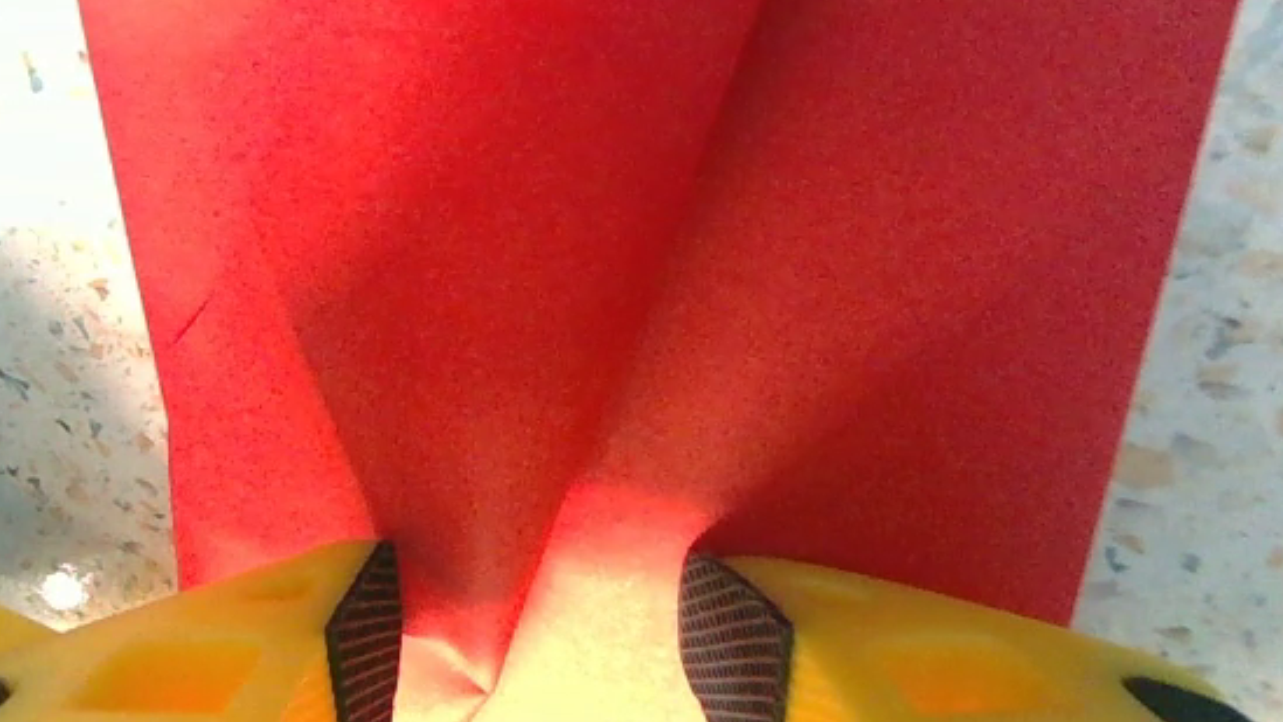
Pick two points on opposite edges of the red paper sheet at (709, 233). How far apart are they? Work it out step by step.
Real span ≈ 9.5 cm
Opposite edges: (129, 233), (1171, 233)
Span in the image = 1171 - 129 = 1042 px
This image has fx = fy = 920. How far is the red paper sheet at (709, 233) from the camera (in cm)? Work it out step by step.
Distance from the camera = focal length * real span / span in the image = 920 * 9.5 / 1042 = 8.4 cm
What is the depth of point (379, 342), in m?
0.090
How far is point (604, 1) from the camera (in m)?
0.070
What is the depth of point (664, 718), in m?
0.097
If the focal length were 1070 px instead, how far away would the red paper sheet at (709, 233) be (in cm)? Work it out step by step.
Distance from the camera = focal length * real span / span in the image = 1070 * 9.5 / 1042 = 9.8 cm
